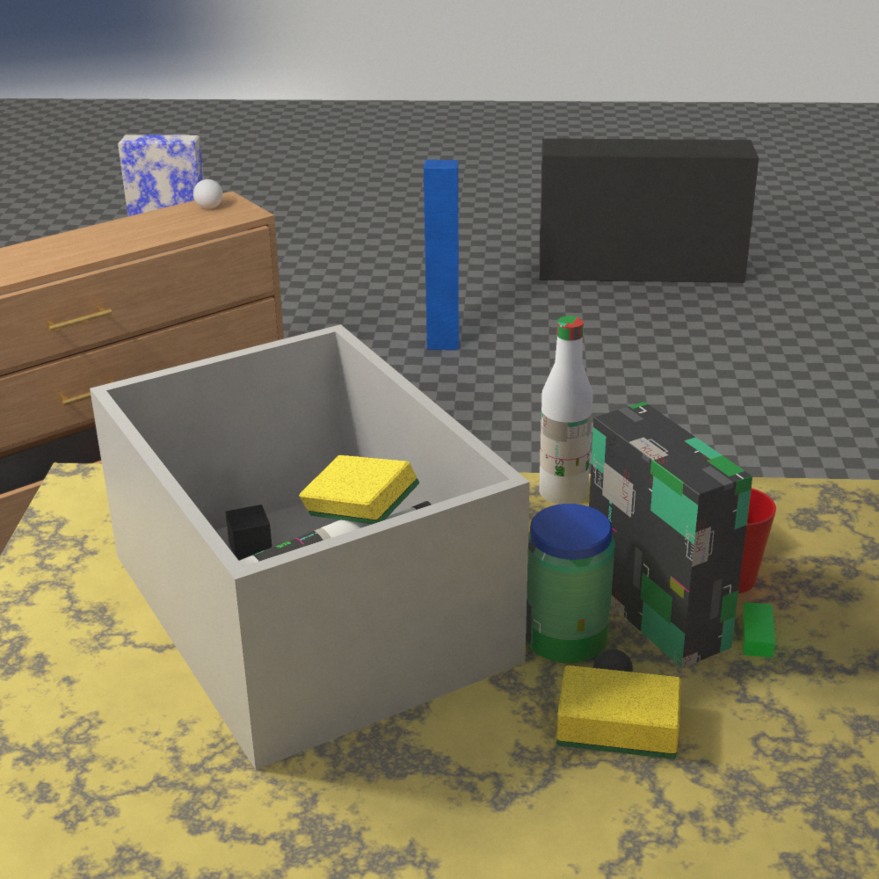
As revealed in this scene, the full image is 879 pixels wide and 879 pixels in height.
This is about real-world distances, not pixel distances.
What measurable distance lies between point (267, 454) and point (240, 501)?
0.065 metres

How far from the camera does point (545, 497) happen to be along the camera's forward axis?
1.660 meters

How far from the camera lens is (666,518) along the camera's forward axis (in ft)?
4.389

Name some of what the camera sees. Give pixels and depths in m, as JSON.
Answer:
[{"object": "block", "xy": [758, 629], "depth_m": 1.410}, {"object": "jar", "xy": [569, 583], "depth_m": 1.338}]

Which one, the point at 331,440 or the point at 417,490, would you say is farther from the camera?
the point at 331,440

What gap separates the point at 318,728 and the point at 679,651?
37.4 centimetres

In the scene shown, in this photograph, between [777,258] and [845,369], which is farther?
[777,258]

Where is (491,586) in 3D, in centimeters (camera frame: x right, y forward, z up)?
(5.1, 132.3, -14.3)

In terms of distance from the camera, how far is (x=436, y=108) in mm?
5751

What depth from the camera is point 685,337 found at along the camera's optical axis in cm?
385.5

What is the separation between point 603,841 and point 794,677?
0.304 m

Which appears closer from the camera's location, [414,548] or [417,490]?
[414,548]

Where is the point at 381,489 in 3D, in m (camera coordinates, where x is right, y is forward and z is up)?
(-0.057, 1.331, -0.049)

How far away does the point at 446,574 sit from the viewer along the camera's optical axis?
1.285 meters

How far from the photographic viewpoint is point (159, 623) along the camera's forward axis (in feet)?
4.795

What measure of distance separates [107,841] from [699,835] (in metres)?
0.520

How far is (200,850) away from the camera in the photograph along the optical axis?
118.7 centimetres

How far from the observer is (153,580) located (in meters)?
1.437
